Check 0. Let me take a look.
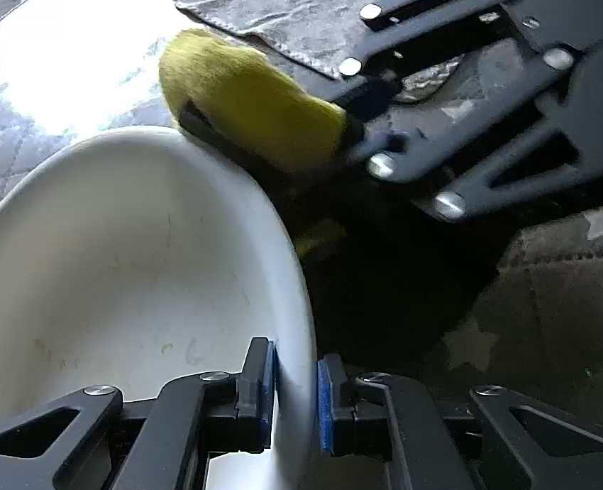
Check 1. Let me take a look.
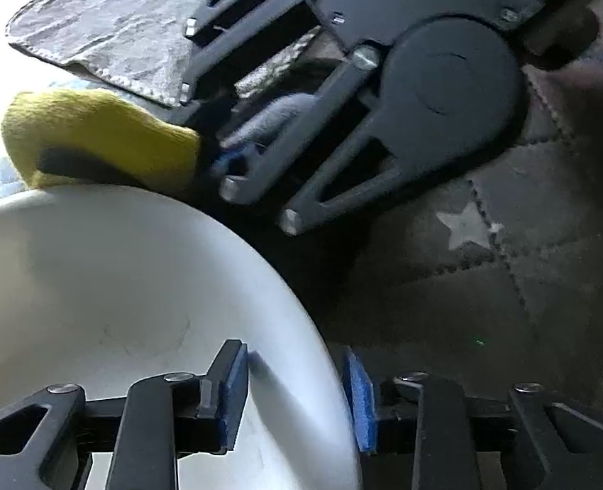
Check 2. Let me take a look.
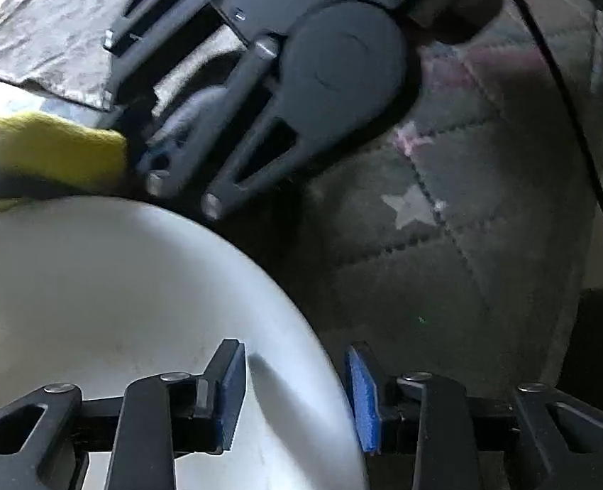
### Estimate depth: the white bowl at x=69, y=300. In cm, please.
18.9 cm

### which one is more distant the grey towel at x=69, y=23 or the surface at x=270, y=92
The grey towel at x=69, y=23

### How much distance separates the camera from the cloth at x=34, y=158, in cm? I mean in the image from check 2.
18.3 cm

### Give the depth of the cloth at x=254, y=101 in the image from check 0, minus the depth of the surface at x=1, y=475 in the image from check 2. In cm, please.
11.1 cm

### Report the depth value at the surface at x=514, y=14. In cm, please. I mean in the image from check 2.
28.5 cm

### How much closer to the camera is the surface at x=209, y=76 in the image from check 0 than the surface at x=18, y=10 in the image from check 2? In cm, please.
20.7 cm

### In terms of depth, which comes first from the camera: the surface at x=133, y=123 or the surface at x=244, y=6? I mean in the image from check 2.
The surface at x=244, y=6

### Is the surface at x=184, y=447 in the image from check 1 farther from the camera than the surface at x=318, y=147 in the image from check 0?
No

